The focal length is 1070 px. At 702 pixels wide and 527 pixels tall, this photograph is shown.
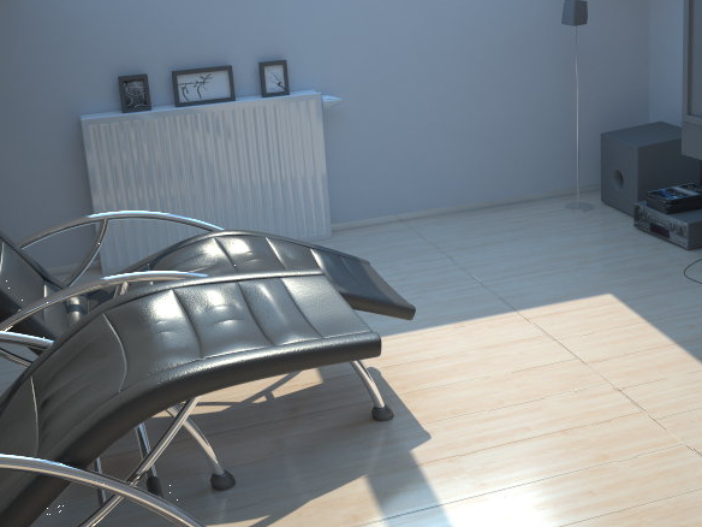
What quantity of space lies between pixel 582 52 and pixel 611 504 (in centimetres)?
351

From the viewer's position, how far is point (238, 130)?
5463 mm

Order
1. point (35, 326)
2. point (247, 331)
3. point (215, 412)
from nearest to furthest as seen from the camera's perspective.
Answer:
point (247, 331) → point (35, 326) → point (215, 412)

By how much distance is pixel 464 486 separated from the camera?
330 centimetres

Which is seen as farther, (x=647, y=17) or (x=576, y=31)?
(x=647, y=17)

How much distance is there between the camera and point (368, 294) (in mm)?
3734

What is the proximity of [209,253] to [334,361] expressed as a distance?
145 centimetres

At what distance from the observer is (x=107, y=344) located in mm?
2921

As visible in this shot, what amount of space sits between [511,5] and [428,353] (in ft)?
7.98

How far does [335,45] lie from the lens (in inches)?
221

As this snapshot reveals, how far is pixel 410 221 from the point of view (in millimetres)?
5970

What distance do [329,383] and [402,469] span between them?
720 mm

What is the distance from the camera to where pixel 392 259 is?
5.39m

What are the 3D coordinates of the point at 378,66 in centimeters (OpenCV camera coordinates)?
(15, -106, 570)

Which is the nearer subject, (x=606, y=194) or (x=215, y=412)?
(x=215, y=412)

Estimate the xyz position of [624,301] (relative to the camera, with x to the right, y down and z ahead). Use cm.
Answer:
(120, 17, 462)

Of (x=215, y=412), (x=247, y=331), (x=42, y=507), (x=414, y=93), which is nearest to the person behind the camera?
(x=42, y=507)

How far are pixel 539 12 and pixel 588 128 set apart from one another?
0.77m

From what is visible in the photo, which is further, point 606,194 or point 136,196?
point 606,194

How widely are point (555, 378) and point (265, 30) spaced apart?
2.53m

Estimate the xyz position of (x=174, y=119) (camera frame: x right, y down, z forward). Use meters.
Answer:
(-0.87, -0.72, 5.35)

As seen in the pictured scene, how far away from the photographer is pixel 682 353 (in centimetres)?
407

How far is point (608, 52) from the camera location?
6065 millimetres
